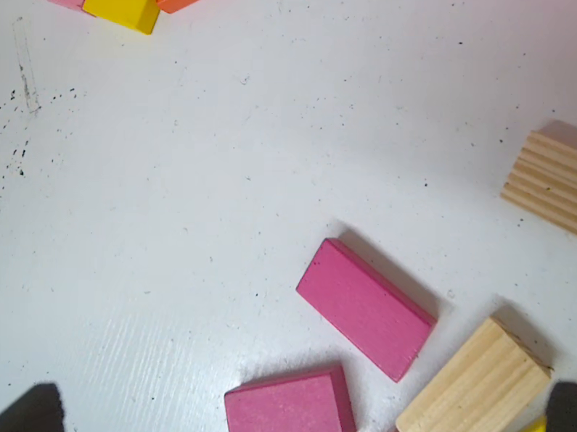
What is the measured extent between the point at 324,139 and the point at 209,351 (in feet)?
0.408

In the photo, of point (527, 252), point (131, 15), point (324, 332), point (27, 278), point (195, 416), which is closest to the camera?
point (527, 252)

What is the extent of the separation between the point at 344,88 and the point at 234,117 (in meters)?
0.068

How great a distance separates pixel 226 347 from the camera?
10.76 inches

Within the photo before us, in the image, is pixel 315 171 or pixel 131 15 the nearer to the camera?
pixel 315 171

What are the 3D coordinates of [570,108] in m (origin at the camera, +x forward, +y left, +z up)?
(0.206, -0.123, 0.044)

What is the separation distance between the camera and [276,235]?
26.5 cm

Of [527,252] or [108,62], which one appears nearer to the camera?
[527,252]

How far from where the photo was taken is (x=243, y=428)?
0.250m

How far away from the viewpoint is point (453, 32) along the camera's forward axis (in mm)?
229

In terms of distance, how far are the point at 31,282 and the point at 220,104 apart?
178mm

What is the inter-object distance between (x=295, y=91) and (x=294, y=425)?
0.155 metres

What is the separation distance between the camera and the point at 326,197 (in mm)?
253

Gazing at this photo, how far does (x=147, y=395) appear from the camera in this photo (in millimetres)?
294

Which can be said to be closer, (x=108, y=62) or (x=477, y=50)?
(x=477, y=50)

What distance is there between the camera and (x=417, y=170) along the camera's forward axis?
0.766 ft

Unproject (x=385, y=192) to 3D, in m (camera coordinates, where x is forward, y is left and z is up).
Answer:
(0.240, -0.048, 0.012)

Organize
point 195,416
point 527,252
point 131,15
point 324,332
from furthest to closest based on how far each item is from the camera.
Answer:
1. point 131,15
2. point 195,416
3. point 324,332
4. point 527,252

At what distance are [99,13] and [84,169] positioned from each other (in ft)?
0.333

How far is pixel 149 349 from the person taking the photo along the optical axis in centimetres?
29.6

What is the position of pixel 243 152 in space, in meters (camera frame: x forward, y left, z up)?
(0.277, 0.025, 0.035)

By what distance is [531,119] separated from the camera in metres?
0.212

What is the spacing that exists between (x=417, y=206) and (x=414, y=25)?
86 mm
